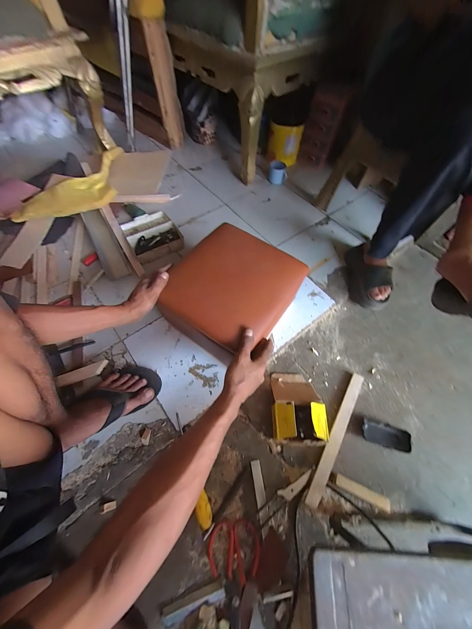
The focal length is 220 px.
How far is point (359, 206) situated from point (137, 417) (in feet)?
3.666

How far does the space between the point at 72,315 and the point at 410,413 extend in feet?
2.633

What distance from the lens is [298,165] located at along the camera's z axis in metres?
1.066

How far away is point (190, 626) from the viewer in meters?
0.387

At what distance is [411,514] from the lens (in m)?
0.460

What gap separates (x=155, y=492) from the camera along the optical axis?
277 mm

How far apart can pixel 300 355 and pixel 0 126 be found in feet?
5.030

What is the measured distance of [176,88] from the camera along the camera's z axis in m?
0.968

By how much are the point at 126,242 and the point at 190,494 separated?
2.418ft

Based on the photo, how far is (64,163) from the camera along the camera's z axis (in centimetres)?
81.8

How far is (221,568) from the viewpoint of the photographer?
41.8 cm

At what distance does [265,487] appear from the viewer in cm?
47.9

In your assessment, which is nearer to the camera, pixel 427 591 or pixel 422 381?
pixel 427 591

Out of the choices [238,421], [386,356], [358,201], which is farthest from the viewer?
[358,201]

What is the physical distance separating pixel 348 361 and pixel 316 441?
9.90 inches

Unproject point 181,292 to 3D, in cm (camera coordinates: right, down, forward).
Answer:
(-11.9, -4.8, 48.2)

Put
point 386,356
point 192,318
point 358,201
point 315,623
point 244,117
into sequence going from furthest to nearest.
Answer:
1. point 358,201
2. point 244,117
3. point 386,356
4. point 192,318
5. point 315,623

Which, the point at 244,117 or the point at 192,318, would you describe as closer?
the point at 192,318

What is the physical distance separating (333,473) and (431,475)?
0.232 metres

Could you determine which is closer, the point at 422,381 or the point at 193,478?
the point at 193,478

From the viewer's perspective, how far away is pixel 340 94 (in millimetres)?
798

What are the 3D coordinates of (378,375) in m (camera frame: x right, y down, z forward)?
(0.394, 0.167, 0.610)

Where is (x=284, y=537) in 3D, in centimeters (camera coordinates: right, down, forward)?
(9.7, 45.0, 44.6)
